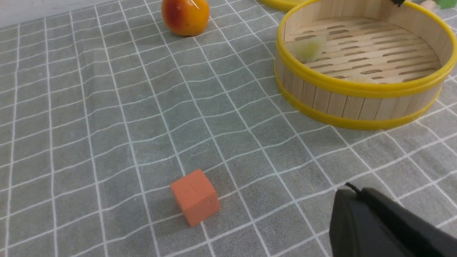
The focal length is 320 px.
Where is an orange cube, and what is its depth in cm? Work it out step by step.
Location: (194, 192)
Endpoints: (184, 176), (208, 217)
Size in the image = √((208 − 184)² + (217 − 176)²) = 48 px
Actual size ≈ 4.9 cm
Distance = focal length × actual size ÷ size in the image = 320 × 4.9 ÷ 48 = 32.7 cm
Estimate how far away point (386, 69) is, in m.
0.428
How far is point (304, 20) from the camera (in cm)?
51.2
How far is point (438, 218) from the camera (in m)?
0.324
